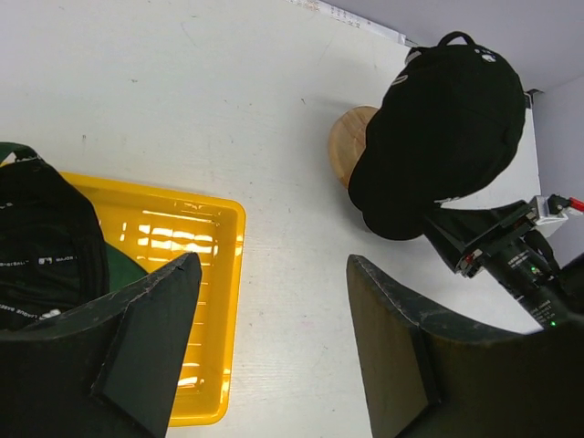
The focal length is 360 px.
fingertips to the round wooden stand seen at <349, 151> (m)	0.439
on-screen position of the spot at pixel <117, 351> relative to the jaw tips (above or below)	below
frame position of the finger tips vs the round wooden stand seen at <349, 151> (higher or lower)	lower
